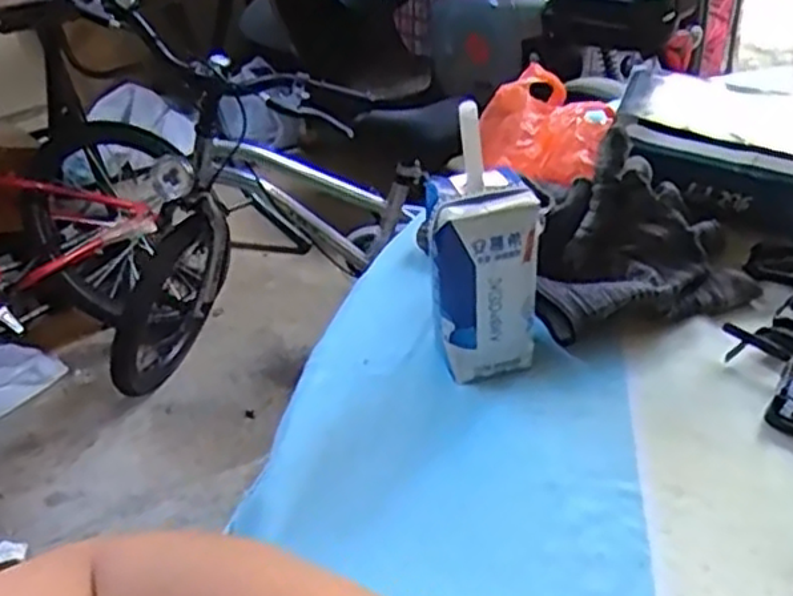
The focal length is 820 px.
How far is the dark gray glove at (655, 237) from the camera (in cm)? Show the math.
Edges: (603, 137), (761, 292)
Physical size ≈ 12.6 cm
Apparent size = √((761 - 603)² + (292 - 137)²) = 221 px
Depth = focal length × physical size / apparent size = 820 × 12.6 / 221 = 46.8 cm
